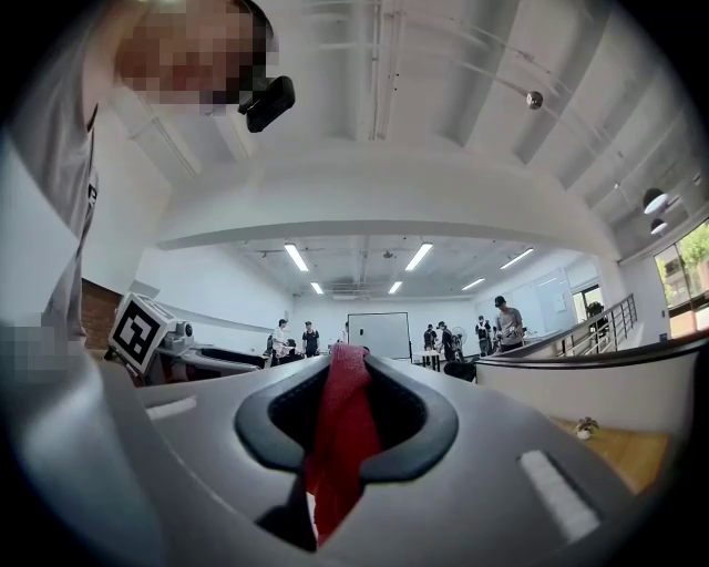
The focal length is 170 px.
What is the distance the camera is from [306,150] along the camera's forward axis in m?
1.67

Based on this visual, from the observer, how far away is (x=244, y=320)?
141.80 inches

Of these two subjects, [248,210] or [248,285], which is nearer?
[248,210]

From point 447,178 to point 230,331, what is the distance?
4730 mm

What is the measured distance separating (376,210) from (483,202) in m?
1.24

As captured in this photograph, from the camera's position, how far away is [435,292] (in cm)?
550.9

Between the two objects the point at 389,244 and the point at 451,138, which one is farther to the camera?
the point at 389,244

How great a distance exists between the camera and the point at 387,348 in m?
3.04

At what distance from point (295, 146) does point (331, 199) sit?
3.679 feet

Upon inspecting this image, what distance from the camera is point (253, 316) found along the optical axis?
12.892 ft

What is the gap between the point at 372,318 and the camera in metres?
3.29

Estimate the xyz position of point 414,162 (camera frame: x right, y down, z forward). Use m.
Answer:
(0.683, -1.307, 1.610)

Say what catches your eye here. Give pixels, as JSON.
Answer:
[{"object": "cloth", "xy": [339, 443]}]

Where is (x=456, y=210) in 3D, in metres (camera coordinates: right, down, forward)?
(0.983, -0.641, 1.395)

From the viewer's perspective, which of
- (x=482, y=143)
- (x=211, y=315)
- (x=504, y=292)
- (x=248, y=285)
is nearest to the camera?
(x=482, y=143)

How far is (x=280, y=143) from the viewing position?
5.799ft

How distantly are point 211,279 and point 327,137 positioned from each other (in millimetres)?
3216

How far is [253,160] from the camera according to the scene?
1.65m
